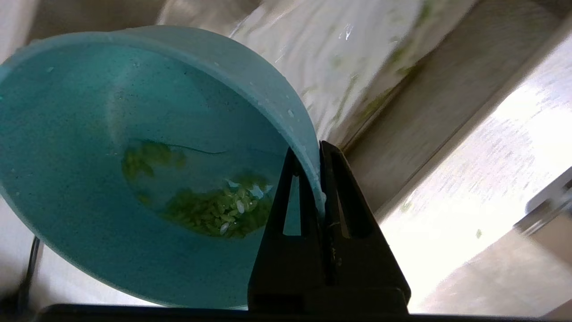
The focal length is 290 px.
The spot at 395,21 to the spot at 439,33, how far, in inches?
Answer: 2.7 in
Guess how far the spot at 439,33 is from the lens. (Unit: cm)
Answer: It's 42.6 cm away.
